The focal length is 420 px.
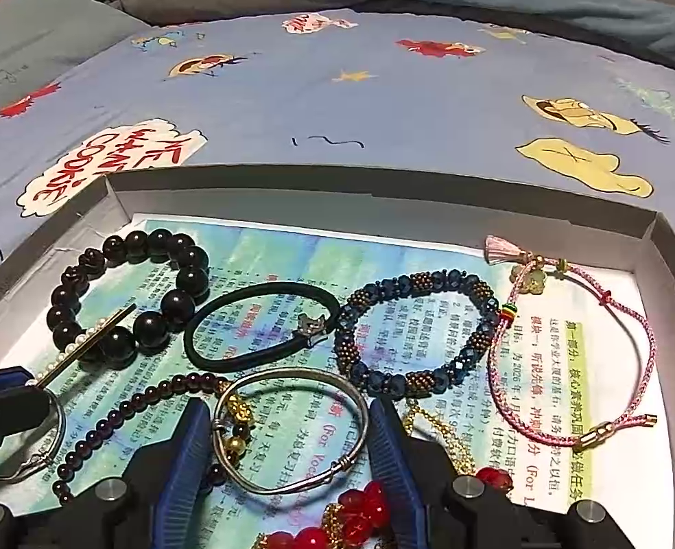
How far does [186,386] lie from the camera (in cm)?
14.0

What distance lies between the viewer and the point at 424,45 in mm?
561

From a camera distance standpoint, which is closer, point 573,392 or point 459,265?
point 573,392

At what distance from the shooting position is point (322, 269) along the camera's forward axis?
7.23 inches

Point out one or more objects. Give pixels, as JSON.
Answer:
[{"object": "silver bangle", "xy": [291, 436]}, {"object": "black hair tie", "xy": [261, 333]}, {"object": "pink cord bracelet", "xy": [573, 351]}, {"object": "red-bead gold chain", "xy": [333, 532]}, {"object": "thin wire ring", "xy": [31, 447]}, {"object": "blue beaded bracelet", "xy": [418, 330]}]

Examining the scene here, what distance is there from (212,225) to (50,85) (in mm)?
653

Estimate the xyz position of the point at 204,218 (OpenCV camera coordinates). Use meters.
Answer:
(-0.071, -0.031, 0.218)

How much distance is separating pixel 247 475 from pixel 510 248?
140 millimetres

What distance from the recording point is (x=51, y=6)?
0.735 m

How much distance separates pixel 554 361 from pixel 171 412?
138 millimetres

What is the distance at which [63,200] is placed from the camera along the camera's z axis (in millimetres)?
258

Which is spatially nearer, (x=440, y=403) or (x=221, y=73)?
(x=440, y=403)

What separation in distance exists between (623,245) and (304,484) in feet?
0.537

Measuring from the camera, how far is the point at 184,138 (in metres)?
0.319

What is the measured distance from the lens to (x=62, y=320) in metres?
0.159

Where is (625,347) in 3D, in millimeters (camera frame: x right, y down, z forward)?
(114, 25, 136)

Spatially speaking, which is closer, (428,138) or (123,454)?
(123,454)

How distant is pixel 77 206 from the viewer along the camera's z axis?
0.205 meters
